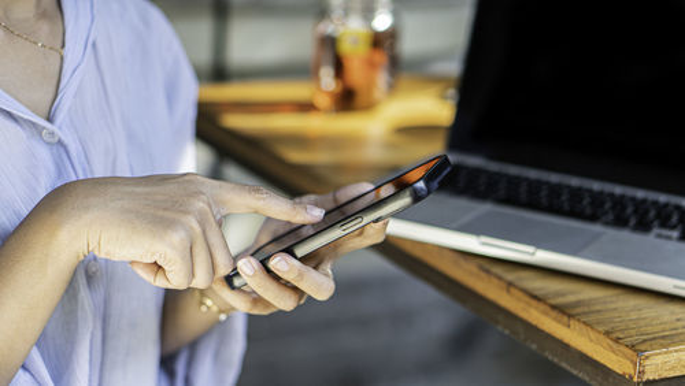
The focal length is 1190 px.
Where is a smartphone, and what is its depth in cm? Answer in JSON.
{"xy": [354, 212], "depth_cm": 69.1}
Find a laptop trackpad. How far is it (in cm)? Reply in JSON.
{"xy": [530, 230], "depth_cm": 81.2}
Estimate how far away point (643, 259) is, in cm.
75.9
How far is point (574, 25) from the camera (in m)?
0.957
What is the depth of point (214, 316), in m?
0.845
